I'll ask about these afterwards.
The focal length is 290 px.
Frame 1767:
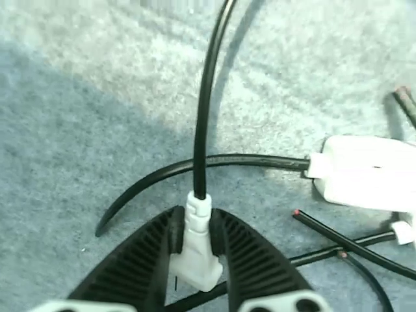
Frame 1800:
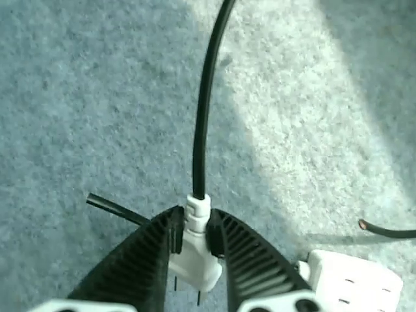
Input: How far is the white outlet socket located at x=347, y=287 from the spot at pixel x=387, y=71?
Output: 0.136 m
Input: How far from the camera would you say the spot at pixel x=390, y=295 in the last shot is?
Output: 0.174 m
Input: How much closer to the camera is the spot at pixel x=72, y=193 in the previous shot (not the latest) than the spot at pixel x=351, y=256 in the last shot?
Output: 0.041 m
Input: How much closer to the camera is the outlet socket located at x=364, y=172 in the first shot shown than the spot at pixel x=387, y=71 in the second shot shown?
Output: 0.065 m
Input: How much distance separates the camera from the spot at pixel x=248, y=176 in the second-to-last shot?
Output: 0.144 m
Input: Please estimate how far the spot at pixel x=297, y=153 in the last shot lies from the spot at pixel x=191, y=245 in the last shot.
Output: 0.097 m
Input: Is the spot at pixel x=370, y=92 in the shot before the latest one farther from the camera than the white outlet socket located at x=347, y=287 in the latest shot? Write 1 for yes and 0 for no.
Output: 0
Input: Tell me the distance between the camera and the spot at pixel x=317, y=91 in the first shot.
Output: 0.127 m
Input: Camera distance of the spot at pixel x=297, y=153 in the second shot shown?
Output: 0.186 m
